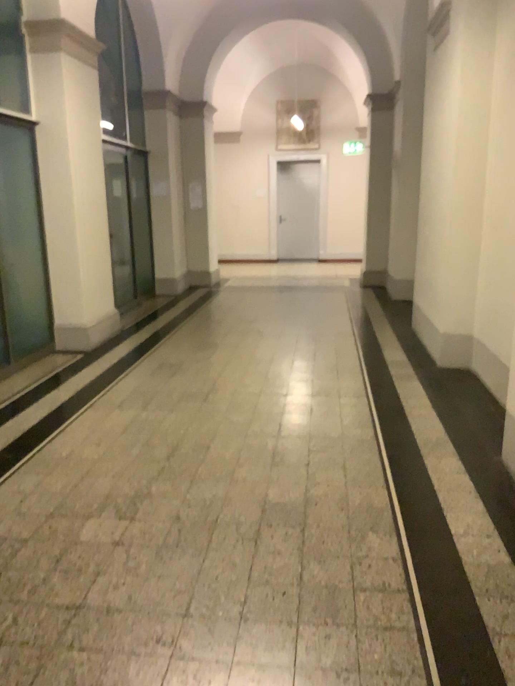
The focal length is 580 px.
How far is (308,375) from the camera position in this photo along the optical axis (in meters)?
4.75

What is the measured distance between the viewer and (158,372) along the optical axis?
490 cm

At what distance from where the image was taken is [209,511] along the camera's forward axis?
8.97 ft

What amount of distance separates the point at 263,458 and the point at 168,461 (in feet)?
1.75

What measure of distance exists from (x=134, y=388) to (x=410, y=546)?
106 inches

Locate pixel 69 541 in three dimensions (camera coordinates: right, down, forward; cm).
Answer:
(-81, 90, 251)

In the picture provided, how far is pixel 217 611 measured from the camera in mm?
2062

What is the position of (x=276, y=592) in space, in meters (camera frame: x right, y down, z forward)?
(0.07, 0.96, 2.16)

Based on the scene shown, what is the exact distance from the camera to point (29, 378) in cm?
475

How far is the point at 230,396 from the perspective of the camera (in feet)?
14.1

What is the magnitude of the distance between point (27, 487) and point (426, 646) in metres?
2.07

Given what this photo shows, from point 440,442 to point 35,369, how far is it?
11.0 feet

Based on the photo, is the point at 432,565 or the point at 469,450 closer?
the point at 432,565

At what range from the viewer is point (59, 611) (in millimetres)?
2080

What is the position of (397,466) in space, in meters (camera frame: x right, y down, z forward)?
(0.77, 0.72, 3.17)

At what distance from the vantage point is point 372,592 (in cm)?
214

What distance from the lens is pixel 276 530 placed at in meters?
2.57

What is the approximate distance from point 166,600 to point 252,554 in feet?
1.37

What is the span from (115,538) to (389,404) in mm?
2245
